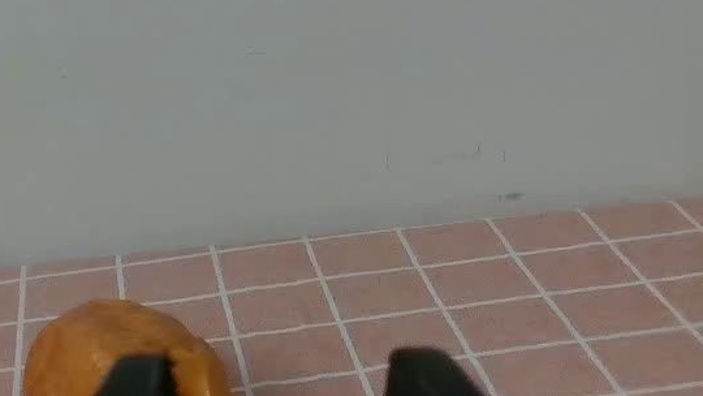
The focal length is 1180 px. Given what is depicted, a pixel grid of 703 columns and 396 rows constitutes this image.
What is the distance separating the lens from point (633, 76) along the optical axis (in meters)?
0.629

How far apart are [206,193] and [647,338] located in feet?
0.743

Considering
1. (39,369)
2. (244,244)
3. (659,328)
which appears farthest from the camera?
(244,244)

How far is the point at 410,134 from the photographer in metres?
0.621

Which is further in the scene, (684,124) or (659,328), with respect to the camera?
(684,124)

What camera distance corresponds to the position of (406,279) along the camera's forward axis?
1.933ft

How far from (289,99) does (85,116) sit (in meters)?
0.103

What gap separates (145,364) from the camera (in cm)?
11.1

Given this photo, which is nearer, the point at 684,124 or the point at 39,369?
the point at 39,369

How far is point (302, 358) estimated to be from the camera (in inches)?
20.76

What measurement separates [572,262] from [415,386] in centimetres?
50.0

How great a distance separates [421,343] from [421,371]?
429mm

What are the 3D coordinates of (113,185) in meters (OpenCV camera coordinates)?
(-0.122, -0.006, 0.598)

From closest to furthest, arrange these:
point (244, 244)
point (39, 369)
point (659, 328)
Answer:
1. point (39, 369)
2. point (659, 328)
3. point (244, 244)

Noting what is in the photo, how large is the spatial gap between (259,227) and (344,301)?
0.259 feet

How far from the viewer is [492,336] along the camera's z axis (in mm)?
538

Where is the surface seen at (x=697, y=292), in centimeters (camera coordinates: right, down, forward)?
(15.8, 4.3, 56.8)

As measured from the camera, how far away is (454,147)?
2.066ft

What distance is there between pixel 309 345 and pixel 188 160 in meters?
0.125

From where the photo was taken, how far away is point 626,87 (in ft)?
2.070

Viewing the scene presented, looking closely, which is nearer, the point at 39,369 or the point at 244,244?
the point at 39,369

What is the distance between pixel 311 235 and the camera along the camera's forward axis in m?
0.635

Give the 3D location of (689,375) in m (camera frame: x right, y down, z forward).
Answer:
(0.138, 0.072, 0.507)
